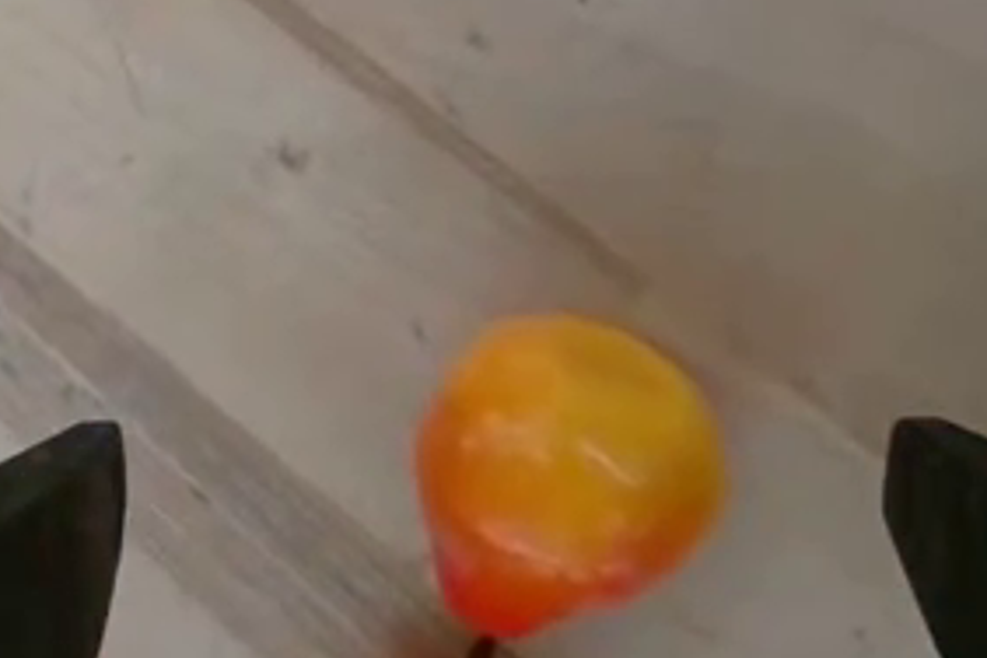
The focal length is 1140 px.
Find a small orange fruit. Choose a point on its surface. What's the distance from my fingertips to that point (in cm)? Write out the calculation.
Where the fingertips would meet: at (506, 473), depth: about 10.9 cm
Small orange fruit: at (572, 442), depth: about 10.6 cm
Forward = object depth - fingertip depth = 10.6 - 10.9 = -0.3 cm
Right of the fingertips: about 0.6 cm
Down from the fingertips: about -0.3 cm
Distance = sqrt(forward^2 + right^2 + down^2) = sqrt((-0.3)^2 + 0.6^2 + (-0.3)^2) = 0.7 cm
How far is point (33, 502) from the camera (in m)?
0.086
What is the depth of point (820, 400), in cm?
12.2
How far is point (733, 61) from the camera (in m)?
0.118
